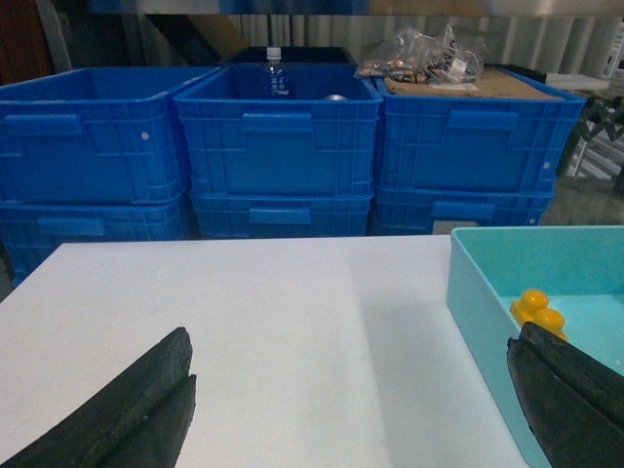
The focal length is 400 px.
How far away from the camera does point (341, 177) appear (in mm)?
643

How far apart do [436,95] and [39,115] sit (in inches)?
24.91

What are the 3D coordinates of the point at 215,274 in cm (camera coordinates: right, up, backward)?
(-14.8, -4.2, -55.1)

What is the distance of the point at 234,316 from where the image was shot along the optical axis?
1.571ft

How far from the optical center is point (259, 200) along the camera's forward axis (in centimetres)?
65.7

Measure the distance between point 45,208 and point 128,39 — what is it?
28.70 inches

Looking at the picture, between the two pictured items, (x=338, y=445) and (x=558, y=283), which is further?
(x=558, y=283)

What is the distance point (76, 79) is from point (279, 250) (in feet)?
1.893

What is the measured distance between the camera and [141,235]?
2.074ft

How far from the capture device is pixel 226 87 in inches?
33.57

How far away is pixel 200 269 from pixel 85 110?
0.880ft

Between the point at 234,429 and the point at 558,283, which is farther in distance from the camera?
the point at 558,283

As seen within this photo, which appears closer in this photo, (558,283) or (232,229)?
(558,283)

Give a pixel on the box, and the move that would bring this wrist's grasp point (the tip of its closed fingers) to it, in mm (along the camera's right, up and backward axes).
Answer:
(478,293), offset (144, -26, -287)

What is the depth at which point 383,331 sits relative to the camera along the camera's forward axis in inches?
17.84

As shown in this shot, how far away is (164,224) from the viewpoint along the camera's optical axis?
24.61 inches

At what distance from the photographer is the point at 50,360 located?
418mm

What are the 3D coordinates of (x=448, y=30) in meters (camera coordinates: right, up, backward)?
(0.259, 0.437, -0.802)
